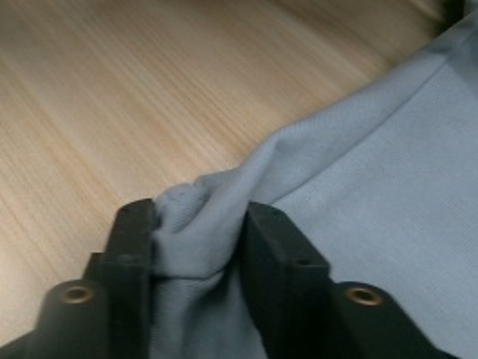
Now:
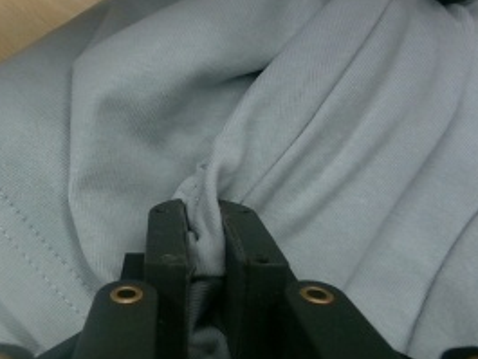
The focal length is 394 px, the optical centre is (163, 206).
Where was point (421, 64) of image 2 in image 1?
out of view
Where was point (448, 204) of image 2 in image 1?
out of view
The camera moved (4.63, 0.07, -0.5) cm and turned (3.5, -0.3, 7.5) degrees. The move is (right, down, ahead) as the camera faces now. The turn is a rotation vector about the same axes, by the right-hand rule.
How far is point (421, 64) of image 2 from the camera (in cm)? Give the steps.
In image 1: out of view, so can't triangulate
Depth by eye ≈ 15.9 cm
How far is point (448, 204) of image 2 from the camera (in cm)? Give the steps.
In image 1: out of view, so can't triangulate
Depth by eye ≈ 12.7 cm
